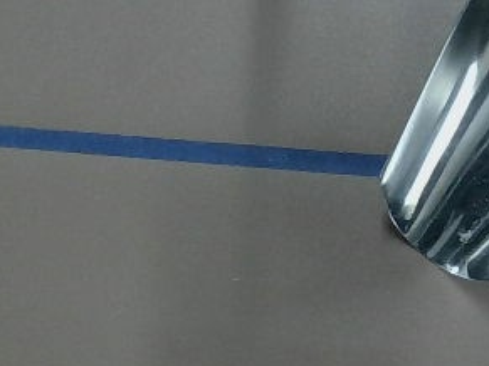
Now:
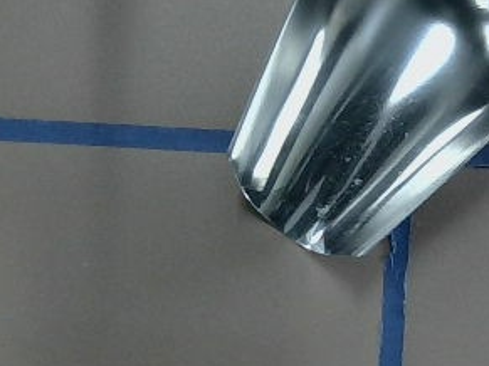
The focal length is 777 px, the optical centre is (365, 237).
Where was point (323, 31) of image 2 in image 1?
[476, 61]
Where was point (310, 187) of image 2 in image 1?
[455, 213]
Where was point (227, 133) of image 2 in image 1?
[375, 158]
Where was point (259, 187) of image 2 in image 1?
[409, 211]
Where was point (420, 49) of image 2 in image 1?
out of view
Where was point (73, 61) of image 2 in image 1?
[228, 85]
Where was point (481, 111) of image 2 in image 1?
out of view
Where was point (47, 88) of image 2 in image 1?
[204, 111]
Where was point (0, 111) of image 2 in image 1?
[160, 132]
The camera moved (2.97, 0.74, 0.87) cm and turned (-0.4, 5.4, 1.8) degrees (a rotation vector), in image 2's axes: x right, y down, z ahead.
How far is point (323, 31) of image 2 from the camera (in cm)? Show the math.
Same point in image 1: (476, 61)
Lens distortion: small
Without the rotation = (476, 61) rotated by (0.4, -5.4, -1.8) degrees = (397, 55)
Disparity in x = 397 - 323 = 74 px
Pixels from centre = 397 - 365 = 32 px
Depth = (focal length · move right - pixels from centre · move ahead) / disparity = (777 · 2.97 - 32 · 0.87) / 74 = (2307.69 - 27.84) / 74 = 2279.85 / 74 = 30.8 cm
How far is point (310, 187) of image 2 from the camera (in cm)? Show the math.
Same point in image 1: (455, 213)
Lens distortion: small
Without the rotation = (455, 213) rotated by (0.4, -5.4, -1.8) degrees = (381, 206)
Disparity in x = 381 - 310 = 71 px
Pixels from centre = 381 - 365 = 16 px
Depth = (focal length · move right - pixels from centre · move ahead) / disparity = (777 · 2.97 - 16 · 0.87) / 71 = (2307.69 - 13.92) / 71 = 2293.77 / 71 = 32.3 cm
